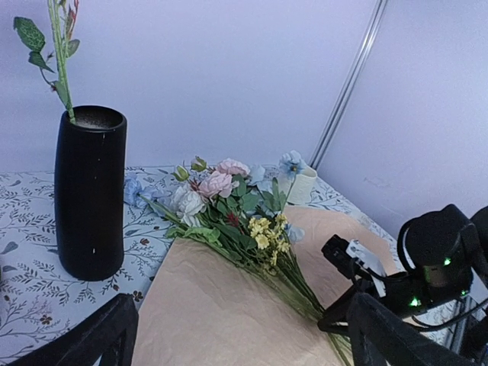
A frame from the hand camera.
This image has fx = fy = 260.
Prompt: Suppose a half-photo thumbnail must include the green leaf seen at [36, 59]. Which half, left or right, should it show?
a: right b: left
Response: b

Prompt: To tow the green leaf toward the nearer side edge of the picture, do you pull it right?
a: no b: yes
Response: a

Prompt: Would a small move of the gripper to the camera's right take it farther from the black vase?
a: yes b: no
Response: a

